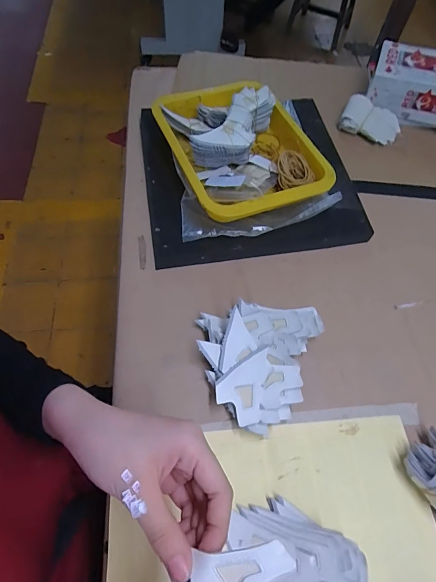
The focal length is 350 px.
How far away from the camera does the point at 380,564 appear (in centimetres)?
32.4

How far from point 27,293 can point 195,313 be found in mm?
992

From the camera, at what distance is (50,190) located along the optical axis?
140.0 cm

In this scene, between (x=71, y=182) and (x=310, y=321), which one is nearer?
(x=310, y=321)

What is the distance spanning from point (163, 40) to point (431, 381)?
1704 mm

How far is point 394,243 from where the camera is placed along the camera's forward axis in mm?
512

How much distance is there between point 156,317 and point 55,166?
1252 mm

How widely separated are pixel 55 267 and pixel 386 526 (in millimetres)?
1202

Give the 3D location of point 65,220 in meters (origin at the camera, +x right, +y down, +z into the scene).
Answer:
(-0.573, -0.263, 1.324)

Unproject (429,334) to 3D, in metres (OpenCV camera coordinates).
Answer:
(0.267, 0.055, 0.446)

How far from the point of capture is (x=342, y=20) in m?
1.744

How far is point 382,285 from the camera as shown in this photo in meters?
0.476

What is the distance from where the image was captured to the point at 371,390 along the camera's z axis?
410mm

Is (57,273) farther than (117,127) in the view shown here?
No

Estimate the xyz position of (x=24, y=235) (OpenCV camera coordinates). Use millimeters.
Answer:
(-706, -202, 1286)

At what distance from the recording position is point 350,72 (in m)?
0.678

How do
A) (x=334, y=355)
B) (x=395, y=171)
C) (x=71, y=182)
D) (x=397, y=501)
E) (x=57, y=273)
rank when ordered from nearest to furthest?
(x=397, y=501) → (x=334, y=355) → (x=395, y=171) → (x=57, y=273) → (x=71, y=182)

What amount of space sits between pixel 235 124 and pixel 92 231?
91.9 cm

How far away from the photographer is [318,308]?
45.8cm

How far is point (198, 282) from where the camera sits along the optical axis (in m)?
0.457

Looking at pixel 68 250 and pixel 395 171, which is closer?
pixel 395 171

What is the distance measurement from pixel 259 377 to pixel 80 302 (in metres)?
0.980

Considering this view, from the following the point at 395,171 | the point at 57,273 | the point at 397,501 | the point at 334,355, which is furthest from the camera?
the point at 57,273
